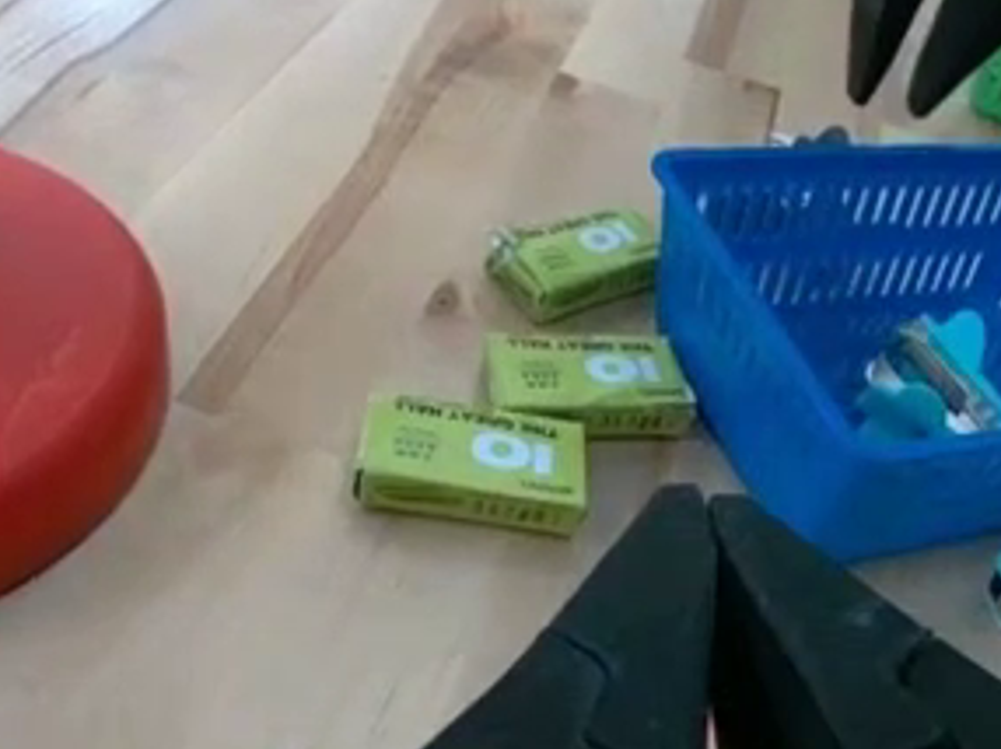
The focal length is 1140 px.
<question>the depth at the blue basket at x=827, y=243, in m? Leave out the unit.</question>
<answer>0.37</answer>
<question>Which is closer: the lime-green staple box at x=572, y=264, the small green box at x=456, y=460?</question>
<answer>small green box</answer>
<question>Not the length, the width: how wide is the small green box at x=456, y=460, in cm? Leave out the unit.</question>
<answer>3</answer>
